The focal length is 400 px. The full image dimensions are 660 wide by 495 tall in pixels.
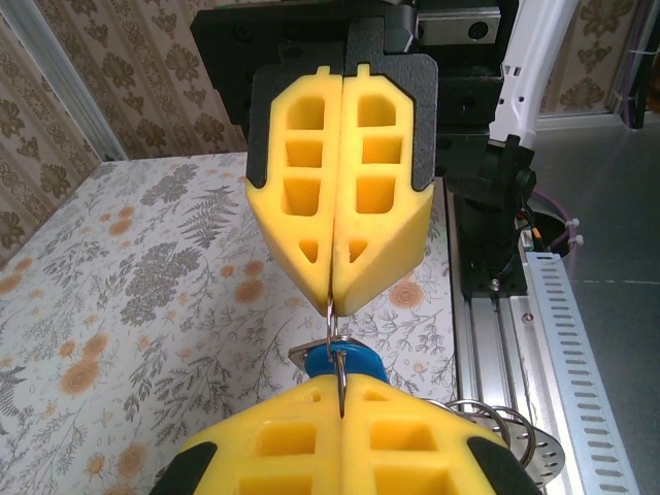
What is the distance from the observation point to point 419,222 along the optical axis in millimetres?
107

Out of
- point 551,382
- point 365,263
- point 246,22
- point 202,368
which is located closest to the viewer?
point 365,263

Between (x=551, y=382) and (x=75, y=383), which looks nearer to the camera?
(x=551, y=382)

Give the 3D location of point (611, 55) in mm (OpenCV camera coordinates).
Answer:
(438, -305, 628)

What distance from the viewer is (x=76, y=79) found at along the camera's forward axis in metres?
0.798

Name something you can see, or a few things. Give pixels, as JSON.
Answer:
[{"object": "blue key", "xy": [351, 363]}, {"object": "keyring", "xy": [494, 421]}]

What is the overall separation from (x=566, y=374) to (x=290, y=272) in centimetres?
37.9

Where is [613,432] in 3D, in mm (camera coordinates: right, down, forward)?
(241, 159, 342)

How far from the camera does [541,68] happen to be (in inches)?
15.03

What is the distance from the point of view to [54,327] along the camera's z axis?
0.538 m

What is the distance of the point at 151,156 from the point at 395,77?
93.8 centimetres

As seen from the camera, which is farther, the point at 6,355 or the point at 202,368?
the point at 6,355

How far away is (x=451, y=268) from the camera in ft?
1.647

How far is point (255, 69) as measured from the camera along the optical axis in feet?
0.441

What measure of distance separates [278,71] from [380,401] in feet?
0.306

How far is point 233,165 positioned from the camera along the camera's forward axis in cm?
75.9

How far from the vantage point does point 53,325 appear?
0.542 metres

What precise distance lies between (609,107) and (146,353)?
31.65 inches
